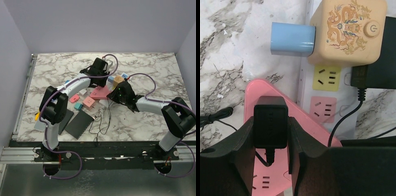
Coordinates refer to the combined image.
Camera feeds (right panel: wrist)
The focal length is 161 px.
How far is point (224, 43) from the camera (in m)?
0.215
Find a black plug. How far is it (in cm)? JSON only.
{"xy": [270, 122], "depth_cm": 12.6}
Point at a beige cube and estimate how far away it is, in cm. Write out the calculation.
Pixel: (348, 30)
Endpoints: (316, 30), (382, 34)
Size in pixels = √((382 - 316)² + (34 - 30)²) = 66 px
Physical size ≈ 5.7 cm
Depth = focal length × physical size / size in pixels = 161 × 5.7 / 66 = 13.9 cm
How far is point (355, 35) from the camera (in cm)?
13.6
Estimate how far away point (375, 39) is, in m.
0.137
